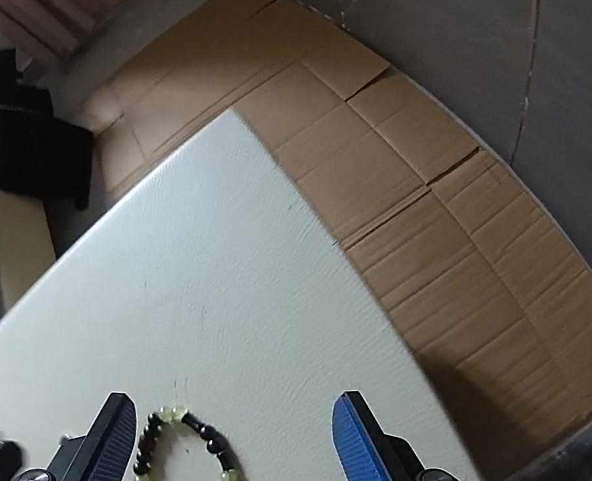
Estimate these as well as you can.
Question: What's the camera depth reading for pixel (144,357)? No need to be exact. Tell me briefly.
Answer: In this image, the depth of pixel (144,357) is roughly 197 millimeters.

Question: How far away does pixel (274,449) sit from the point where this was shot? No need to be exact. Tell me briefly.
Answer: The distance from the camera to pixel (274,449) is 158 millimeters.

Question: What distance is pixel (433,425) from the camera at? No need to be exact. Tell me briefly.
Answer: Pixel (433,425) lies at roughly 139 millimeters from the camera.

